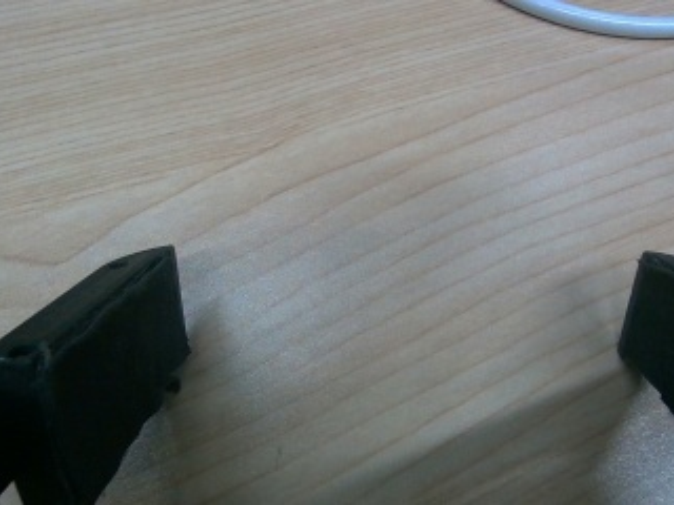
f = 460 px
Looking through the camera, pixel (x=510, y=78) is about 135 millimeters away.
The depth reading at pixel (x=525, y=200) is 118 millimeters.
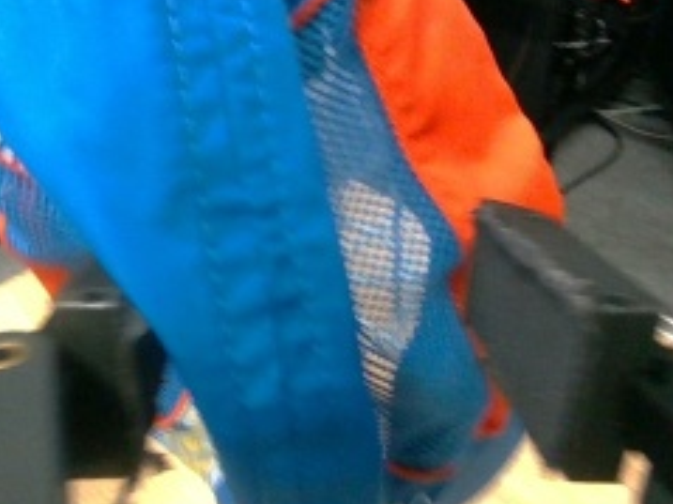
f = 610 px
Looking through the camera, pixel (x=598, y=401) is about 77 millimeters away.
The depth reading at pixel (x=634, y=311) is 73 millimeters.
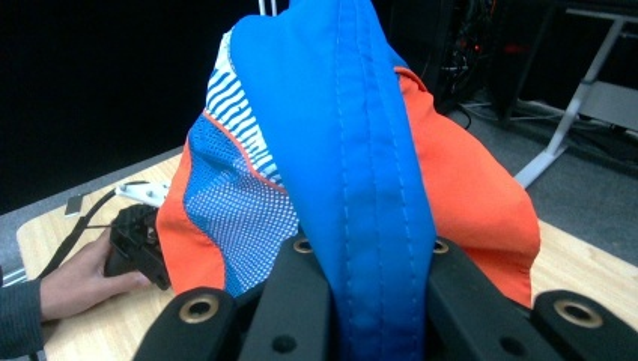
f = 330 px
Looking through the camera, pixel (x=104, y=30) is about 1257 millimeters away.
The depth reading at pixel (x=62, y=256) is 417 millimeters.
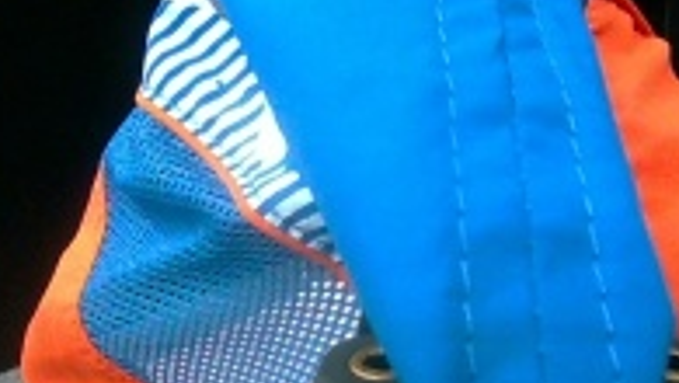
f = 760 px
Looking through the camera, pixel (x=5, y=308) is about 1689 millimeters away.
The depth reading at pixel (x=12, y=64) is 1481 millimeters.
